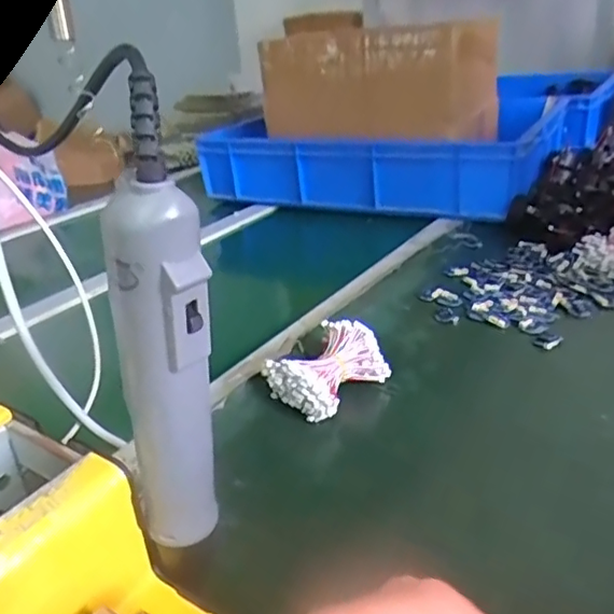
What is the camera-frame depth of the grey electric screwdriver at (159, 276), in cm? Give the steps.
Opposite edges: (135, 69), (186, 546)
Actual span parallel to the image plane: about 18.5 cm
Span in pixels = sqrt((186 - 135)^2 + (546 - 69)^2) = 480 px
Focal length: about 620 px
Distance from the camera = focal length * actual span / span in pixels = 620 * 18.5 / 480 = 23.9 cm
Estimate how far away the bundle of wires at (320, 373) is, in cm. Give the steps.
Opposite edges: (271, 397), (372, 330)
Actual span parallel to the image plane: about 10.9 cm
Span in pixels = sqrt((372 - 271)^2 + (397 - 330)^2) = 121 px
Distance from the camera = focal length * actual span / span in pixels = 620 * 10.9 / 121 = 55.9 cm
